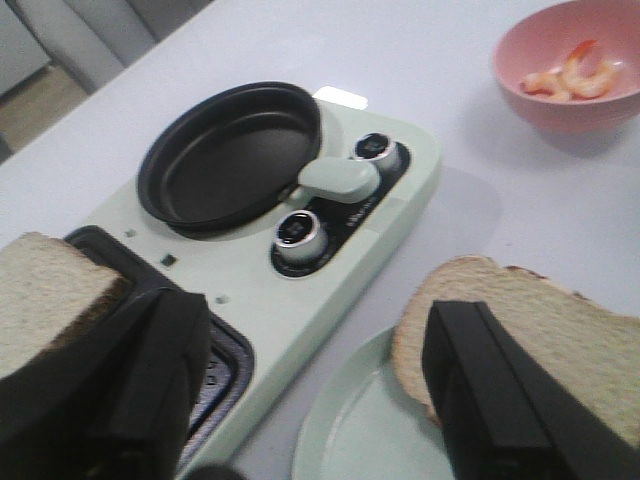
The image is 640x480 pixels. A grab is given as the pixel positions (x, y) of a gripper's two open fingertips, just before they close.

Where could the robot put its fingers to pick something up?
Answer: [[307, 231], [380, 166]]

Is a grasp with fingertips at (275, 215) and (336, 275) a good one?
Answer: Yes

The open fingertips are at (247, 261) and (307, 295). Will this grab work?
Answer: No

